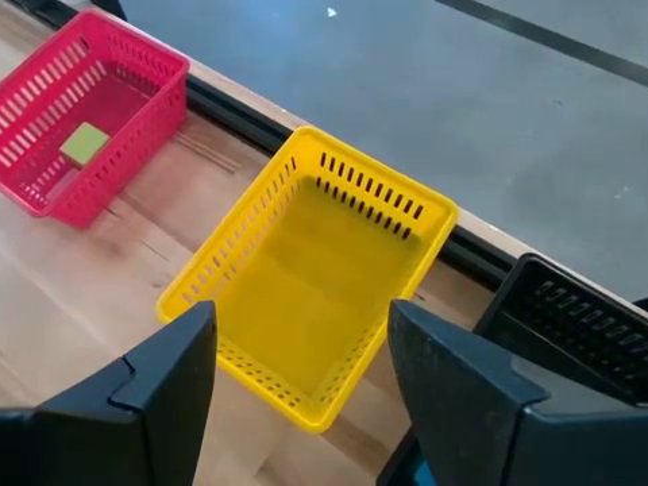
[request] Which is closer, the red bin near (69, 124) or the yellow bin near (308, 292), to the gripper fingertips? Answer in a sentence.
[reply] It's the yellow bin that's closer.
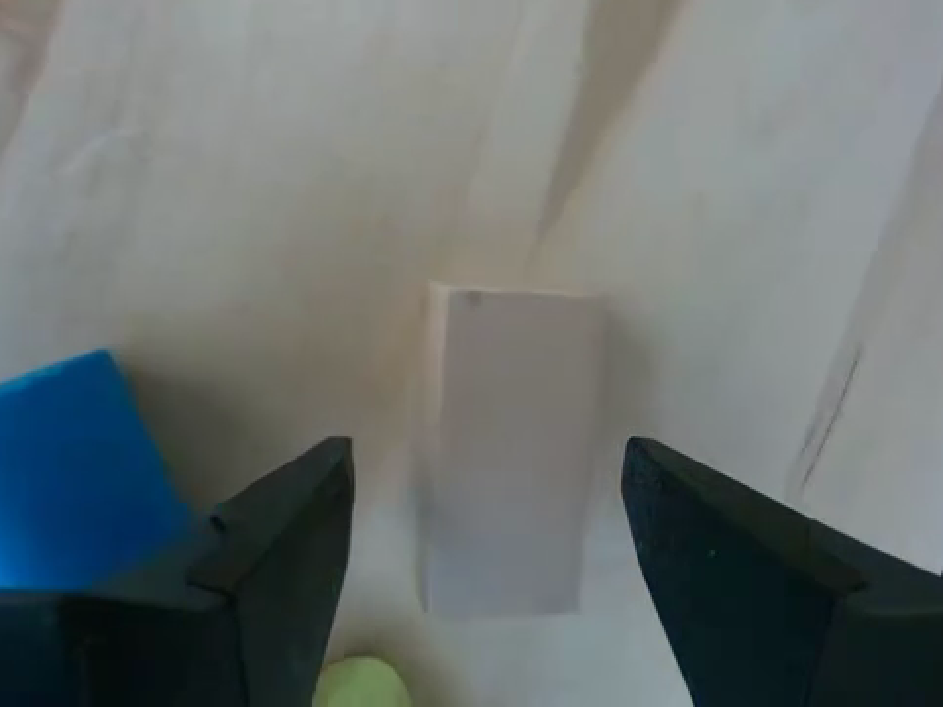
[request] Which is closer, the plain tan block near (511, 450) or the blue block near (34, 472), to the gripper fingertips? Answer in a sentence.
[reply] It's the plain tan block that's closer.
